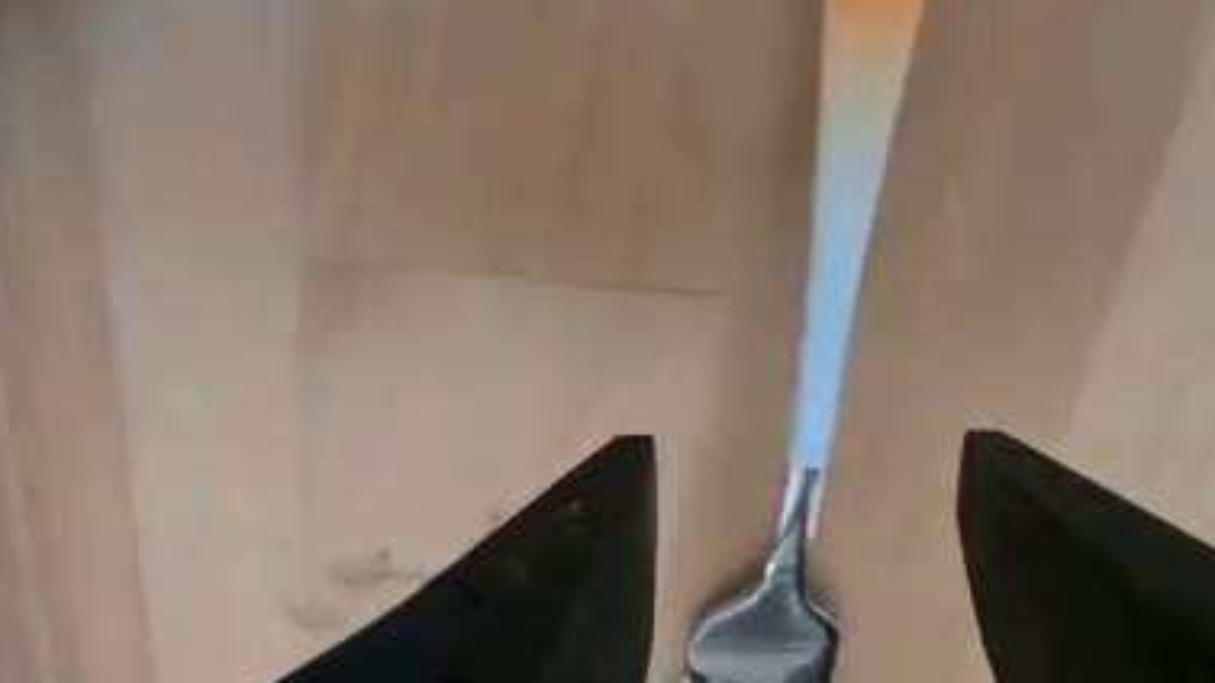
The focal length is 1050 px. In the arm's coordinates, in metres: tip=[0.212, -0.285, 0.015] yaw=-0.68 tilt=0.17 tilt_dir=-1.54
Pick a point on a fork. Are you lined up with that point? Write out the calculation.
Fork: at (833, 327)
Spot straight below the gripper: (769, 354)
Gap right in the image ≈ 0.008 m
Gap up in the image ≈ 0.004 m
Image right, in the arm's axes = (cos(yaw), sin(yaw)) = (cos(-0.68), sin(-0.68)) = (0.778, -0.629)
Image up, in the arm's axes = (-sin(yaw), cos(yaw)) = (0.629, 0.778)
Move = gap right * image right + gap up * image up = 0.008 * (0.778, -0.629) + 0.004 * (0.629, 0.778) = (0.009, -0.002) m
New position = tip + move = (0.212, -0.285) + (0.009, -0.002) = (0.221, -0.287) m
Distance to move = sqrt(0.009^2 + (-0.002)^2) = 0.009 m
Lined up (within 0.02 m)? 0.009 < 0.02, so yes
